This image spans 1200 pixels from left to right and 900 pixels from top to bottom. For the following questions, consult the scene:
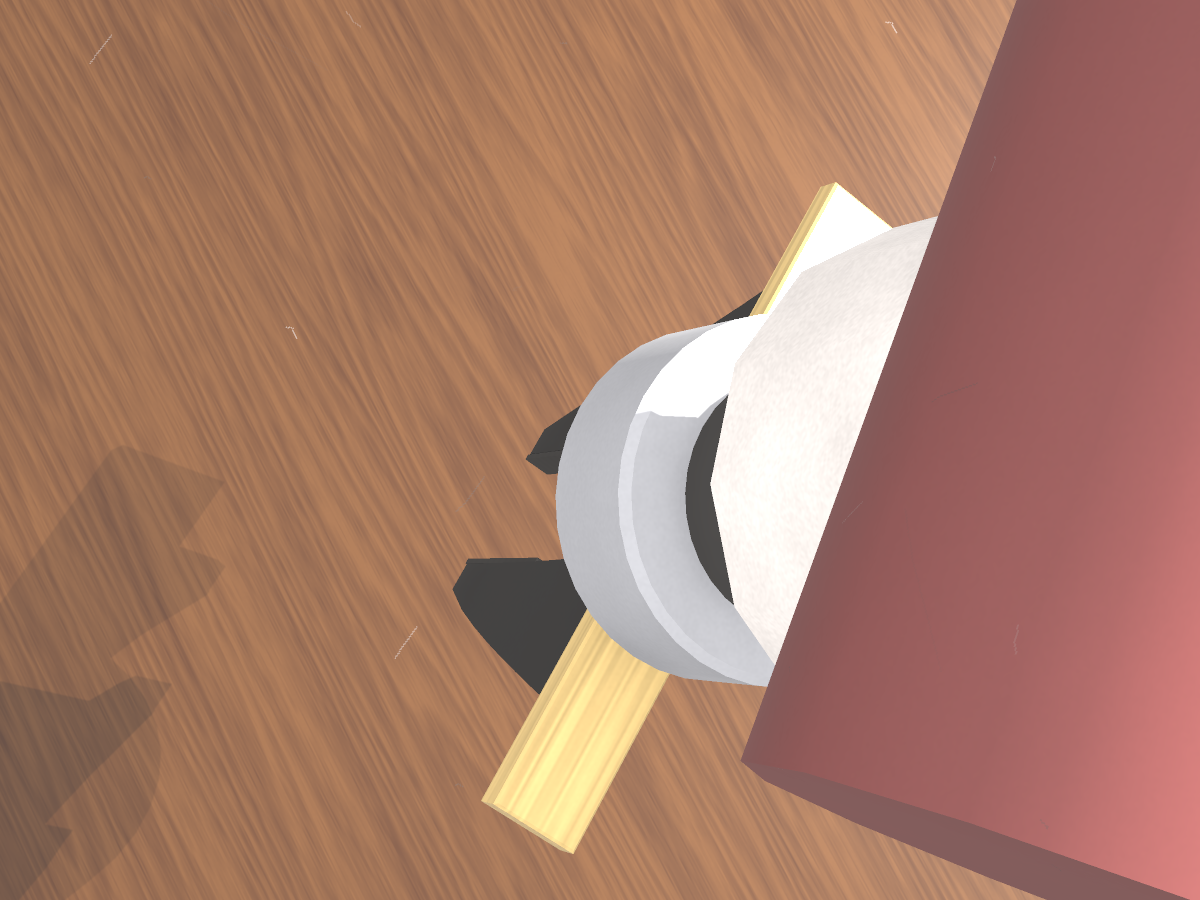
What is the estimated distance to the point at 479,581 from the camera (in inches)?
16.08

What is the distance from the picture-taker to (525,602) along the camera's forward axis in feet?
1.247

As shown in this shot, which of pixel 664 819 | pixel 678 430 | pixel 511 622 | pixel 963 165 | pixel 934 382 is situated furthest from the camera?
pixel 664 819

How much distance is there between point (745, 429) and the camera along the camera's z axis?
0.878 feet

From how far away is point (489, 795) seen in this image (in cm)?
33.2

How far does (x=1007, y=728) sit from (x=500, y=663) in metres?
0.340

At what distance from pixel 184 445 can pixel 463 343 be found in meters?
0.075

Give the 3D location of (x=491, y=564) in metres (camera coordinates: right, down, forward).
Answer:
(-0.021, 0.023, 0.408)

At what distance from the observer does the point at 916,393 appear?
212mm

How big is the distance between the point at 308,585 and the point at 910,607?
33.9 centimetres

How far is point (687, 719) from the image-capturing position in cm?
51.4

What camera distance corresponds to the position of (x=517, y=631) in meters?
0.374

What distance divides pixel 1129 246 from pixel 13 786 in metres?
0.385

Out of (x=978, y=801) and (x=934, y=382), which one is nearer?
(x=978, y=801)

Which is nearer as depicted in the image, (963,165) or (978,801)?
(978,801)

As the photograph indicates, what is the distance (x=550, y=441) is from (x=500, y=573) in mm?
34

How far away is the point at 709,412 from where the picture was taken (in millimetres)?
320

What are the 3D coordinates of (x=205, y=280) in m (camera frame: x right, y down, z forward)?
(-0.102, -0.044, 0.534)

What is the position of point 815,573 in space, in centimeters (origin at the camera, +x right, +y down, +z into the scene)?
(2.3, 1.3, 22.1)

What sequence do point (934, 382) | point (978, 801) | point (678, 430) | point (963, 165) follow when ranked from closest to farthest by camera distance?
point (978, 801), point (934, 382), point (963, 165), point (678, 430)

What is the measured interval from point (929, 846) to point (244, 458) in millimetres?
312

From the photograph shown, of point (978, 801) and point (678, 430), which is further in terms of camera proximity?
point (678, 430)

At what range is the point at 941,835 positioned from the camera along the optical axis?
0.215m
